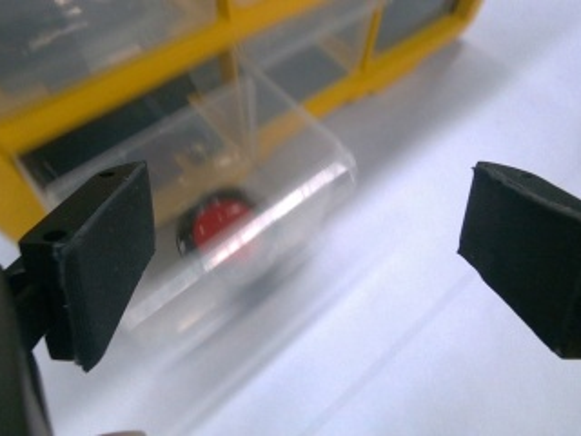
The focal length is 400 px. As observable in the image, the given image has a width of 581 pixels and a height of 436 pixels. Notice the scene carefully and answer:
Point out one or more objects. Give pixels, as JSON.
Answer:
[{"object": "clear drawer", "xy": [233, 193]}]

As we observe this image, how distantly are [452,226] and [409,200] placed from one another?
35mm

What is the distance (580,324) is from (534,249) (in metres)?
0.015

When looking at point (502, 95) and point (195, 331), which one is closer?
point (195, 331)

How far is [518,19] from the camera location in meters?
0.406

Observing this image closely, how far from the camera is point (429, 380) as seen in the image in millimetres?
230

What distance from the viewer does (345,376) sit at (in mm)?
229

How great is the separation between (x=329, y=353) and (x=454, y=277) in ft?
0.326

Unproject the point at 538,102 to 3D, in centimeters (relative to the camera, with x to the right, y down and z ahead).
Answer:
(21.7, -10.1, 34.8)

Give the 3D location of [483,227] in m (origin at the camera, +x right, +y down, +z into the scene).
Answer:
(0.046, 0.002, 0.095)

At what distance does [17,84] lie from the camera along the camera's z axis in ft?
0.519

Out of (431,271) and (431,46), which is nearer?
(431,271)

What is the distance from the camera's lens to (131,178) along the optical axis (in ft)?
0.294

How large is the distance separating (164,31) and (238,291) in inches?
6.03

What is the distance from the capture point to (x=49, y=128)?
6.61 inches

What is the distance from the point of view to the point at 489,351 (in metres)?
0.240

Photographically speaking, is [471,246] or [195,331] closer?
[471,246]

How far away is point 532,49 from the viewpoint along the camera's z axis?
0.383 m
